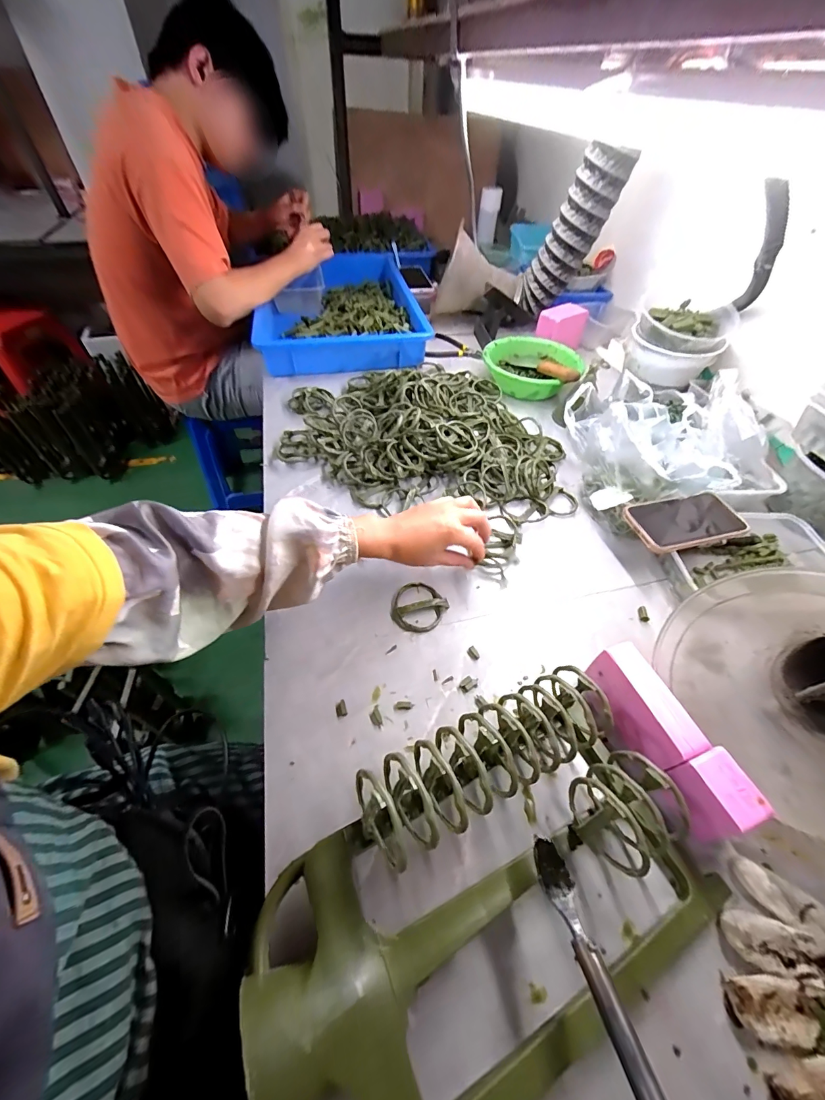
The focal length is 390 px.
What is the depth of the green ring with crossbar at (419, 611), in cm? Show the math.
Opposite edges: (390, 607), (449, 607)
True size ≈ 7.2 cm
Apparent size = 449 − 390 = 59 px
Distance = focal length × true size ÷ apparent size = 390 × 7.2 ÷ 59 = 47.6 cm
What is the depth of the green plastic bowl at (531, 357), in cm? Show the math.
Opposite edges: (484, 364), (584, 364)
True size ≈ 20.9 cm
Apparent size = 584 − 484 = 100 px
Distance = focal length × true size ÷ apparent size = 390 × 20.9 ÷ 100 = 81.5 cm
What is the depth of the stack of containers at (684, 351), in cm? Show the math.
Opposite edges: (625, 346), (728, 346)
True size ≈ 20.3 cm
Apparent size = 728 − 625 = 103 px
Distance = focal length × true size ÷ apparent size = 390 × 20.3 ÷ 103 = 76.9 cm
